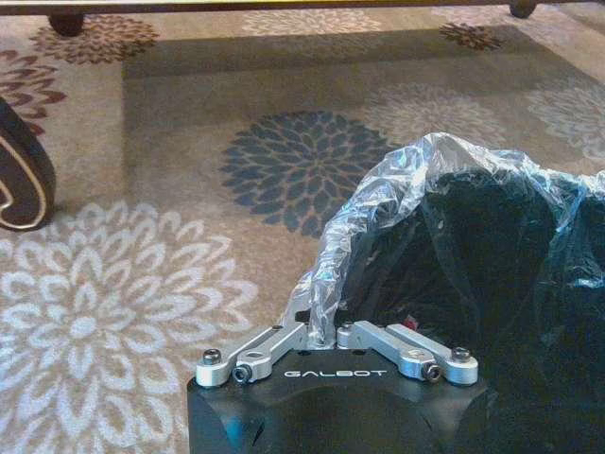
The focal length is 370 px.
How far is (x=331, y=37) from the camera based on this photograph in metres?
1.138

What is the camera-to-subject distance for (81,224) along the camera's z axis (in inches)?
23.38

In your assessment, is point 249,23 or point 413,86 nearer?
point 413,86

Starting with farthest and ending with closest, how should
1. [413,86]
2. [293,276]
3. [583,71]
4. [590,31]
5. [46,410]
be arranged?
[590,31], [583,71], [413,86], [293,276], [46,410]

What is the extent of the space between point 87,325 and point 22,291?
113 millimetres

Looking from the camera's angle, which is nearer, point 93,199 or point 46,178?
point 46,178

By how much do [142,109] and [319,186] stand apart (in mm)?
438

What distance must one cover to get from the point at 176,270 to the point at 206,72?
0.601 m

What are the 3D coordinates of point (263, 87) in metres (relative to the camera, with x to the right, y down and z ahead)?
(-0.098, -0.353, 0.911)

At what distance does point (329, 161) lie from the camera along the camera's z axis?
2.463 ft

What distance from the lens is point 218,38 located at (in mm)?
1067

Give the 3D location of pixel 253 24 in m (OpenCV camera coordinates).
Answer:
(-0.154, -0.645, 1.151)

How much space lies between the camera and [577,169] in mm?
806

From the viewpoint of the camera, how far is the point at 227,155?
28.92 inches

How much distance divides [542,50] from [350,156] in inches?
36.59

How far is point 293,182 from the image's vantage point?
2.304ft

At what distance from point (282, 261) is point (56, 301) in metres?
0.318

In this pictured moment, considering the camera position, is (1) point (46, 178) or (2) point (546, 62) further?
(2) point (546, 62)

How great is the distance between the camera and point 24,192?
52.8 centimetres

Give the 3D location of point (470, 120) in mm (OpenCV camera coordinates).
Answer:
(403, -268, 894)

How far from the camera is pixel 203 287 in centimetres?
54.1

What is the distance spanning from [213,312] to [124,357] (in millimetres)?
121

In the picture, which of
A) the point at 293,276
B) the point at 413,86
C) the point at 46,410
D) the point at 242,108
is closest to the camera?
the point at 46,410
